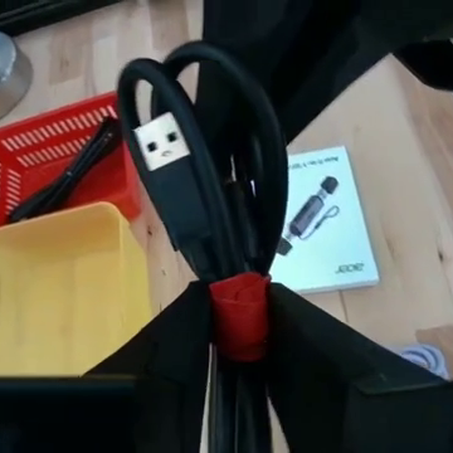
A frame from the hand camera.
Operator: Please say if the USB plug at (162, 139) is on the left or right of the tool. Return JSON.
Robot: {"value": "left"}
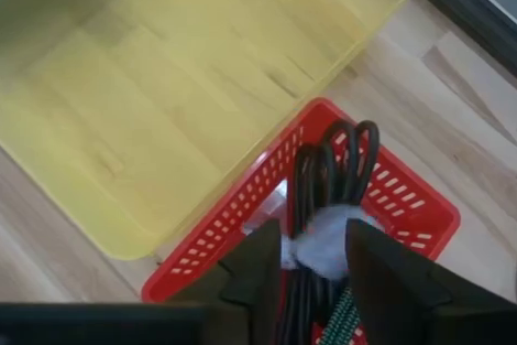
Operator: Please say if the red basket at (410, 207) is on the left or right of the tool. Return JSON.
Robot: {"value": "right"}
